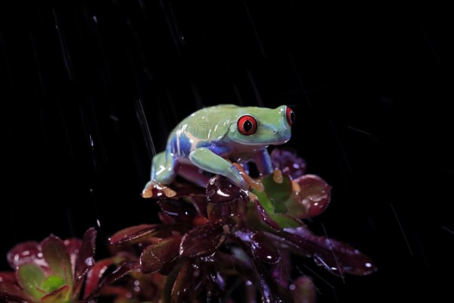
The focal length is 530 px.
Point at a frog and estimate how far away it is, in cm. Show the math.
Position in the image: (221, 145)
Edge pixels: (151, 169), (293, 119)
Span in the image = sqrt((293 - 151)**2 + (169 - 119)**2) = 151 px
Real span ~ 4.8 cm
Depth = focal length * real span / span in the image = 530 * 4.8 / 151 = 16.8 cm
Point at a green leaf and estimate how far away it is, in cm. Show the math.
Position in the image: (57, 257)
Edge pixels: (48, 237), (71, 286)
Span in the image = sqrt((71 - 48)**2 + (286 - 237)**2) = 54 px
Real span ~ 1.9 cm
Depth = focal length * real span / span in the image = 530 * 1.9 / 54 = 18.6 cm
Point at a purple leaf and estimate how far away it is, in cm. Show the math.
Position in the image: (327, 251)
Edge pixels: (268, 235), (374, 270)
Span in the image = sqrt((374 - 268)**2 + (270 - 235)**2) = 112 px
Real span ~ 3.7 cm
Depth = focal length * real span / span in the image = 530 * 3.7 / 112 = 17.5 cm
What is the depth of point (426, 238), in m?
0.243
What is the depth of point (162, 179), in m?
0.176
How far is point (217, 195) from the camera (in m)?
0.154
